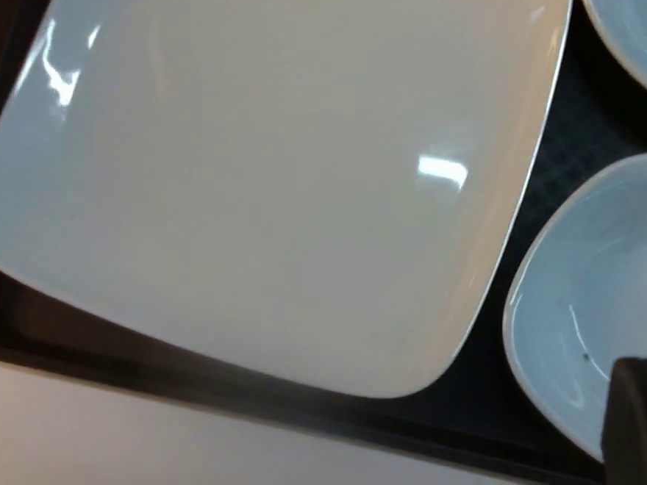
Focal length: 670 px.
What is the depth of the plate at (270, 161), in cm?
32.6
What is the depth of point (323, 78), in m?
0.326
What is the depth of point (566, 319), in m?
0.295
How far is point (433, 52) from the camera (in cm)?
32.2
